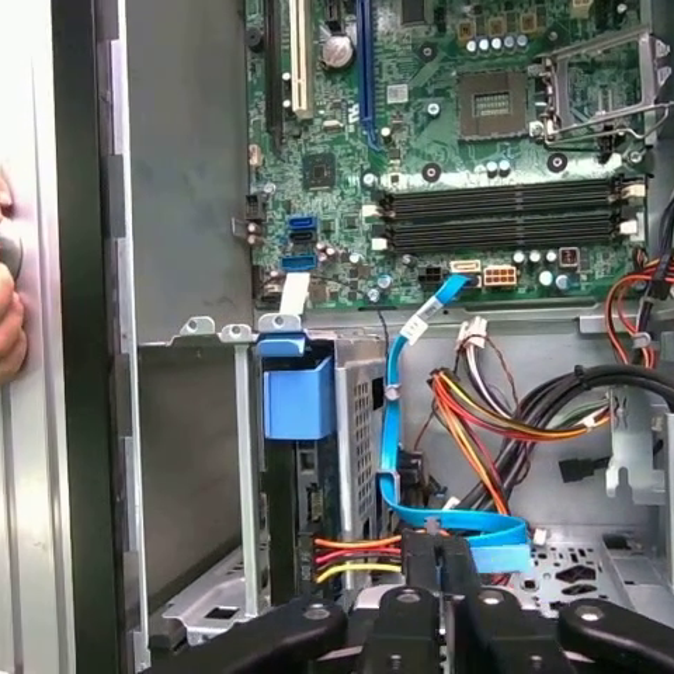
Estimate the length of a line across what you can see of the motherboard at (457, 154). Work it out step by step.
Physical size ≈ 24.1 cm
Edges: (249, 154), (645, 154)
Apparent size = 645 - 249 = 396 px
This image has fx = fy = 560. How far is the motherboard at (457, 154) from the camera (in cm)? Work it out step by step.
Distance = focal length · physical size / apparent size = 560 · 24.1 / 396 = 34.1 cm
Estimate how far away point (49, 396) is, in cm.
41.1
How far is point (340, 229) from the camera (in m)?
0.351
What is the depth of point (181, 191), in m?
0.292
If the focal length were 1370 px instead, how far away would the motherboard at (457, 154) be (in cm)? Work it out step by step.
Distance = focal length · physical size / apparent size = 1370 · 24.1 / 396 = 83.4 cm
